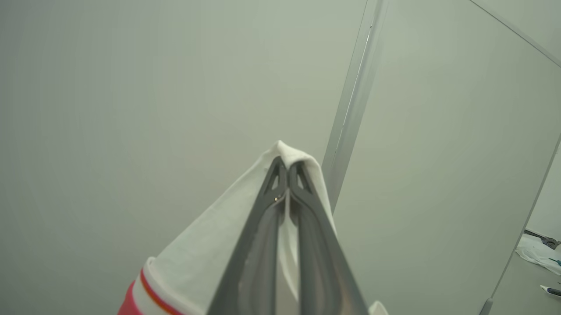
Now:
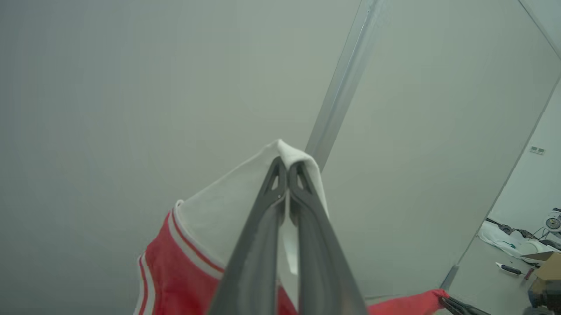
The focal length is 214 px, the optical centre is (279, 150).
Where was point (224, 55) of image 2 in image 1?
[222, 145]
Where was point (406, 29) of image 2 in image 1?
[394, 92]
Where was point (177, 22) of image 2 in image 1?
[177, 125]
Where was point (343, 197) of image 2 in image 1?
[352, 256]
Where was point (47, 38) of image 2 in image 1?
[68, 155]
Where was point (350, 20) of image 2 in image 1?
[337, 94]
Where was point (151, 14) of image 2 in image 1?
[155, 123]
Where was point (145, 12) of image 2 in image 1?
[150, 122]
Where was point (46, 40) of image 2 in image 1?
[66, 156]
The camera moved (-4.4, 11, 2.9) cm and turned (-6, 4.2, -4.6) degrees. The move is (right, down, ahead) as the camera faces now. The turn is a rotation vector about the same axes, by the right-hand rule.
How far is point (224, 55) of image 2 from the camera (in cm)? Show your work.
In image 1: (222, 145)
Lens distortion: small
With the camera's turn undone = (222, 145) rotated by (6, -4.2, 4.6) degrees = (206, 117)
Shift in y = 117 - 55 = 62 px
Pixels from centre = 117 - 150 = -33 px
Depth = (focal length * move down - pixels from centre * move ahead) / shift = (214 * 11 - (-33) * 2.9) / 62 = (2354 - (-95.7)) / 62 = 2449.7 / 62 = 39.5 cm
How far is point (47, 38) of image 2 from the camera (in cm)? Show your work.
In image 1: (68, 155)
Lens distortion: too large to triangulate
Depth by eye: about 29.6 cm
